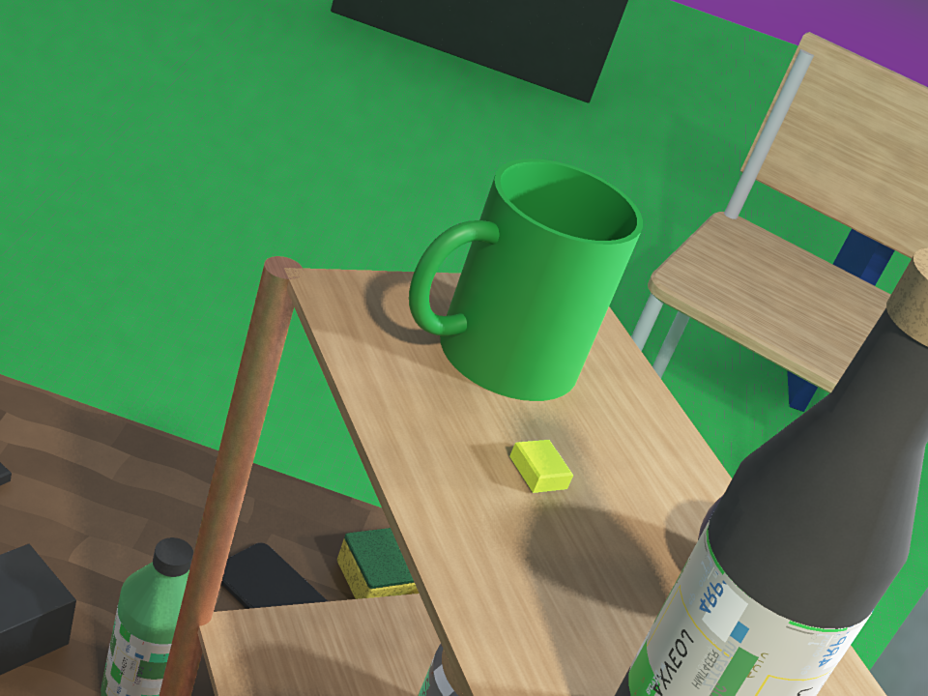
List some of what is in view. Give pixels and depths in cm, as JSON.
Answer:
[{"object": "mug", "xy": [531, 278], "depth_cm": 63.2}, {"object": "bottle", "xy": [147, 622], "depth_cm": 104.3}]

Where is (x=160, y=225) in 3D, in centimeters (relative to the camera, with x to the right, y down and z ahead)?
(-65.6, -26.5, 287.2)

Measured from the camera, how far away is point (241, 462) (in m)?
0.772

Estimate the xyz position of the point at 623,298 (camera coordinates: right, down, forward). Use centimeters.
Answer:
(38.4, -12.0, 319.8)

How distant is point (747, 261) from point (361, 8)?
1.973 meters

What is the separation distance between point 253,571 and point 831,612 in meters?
0.925

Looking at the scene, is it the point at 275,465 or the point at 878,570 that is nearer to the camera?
the point at 878,570

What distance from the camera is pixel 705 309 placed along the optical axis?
231.5cm

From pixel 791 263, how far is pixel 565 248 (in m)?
2.024

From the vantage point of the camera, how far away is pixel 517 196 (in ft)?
2.235

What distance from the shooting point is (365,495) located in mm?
2371

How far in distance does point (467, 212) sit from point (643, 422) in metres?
2.658

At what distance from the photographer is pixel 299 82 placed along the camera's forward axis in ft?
11.900

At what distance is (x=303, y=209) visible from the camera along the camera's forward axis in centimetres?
309.8

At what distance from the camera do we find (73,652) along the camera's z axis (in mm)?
1151

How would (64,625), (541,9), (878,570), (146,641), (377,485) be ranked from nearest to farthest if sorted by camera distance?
(878,570)
(377,485)
(146,641)
(64,625)
(541,9)

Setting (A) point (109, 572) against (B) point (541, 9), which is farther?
(B) point (541, 9)

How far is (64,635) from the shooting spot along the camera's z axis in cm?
114.2
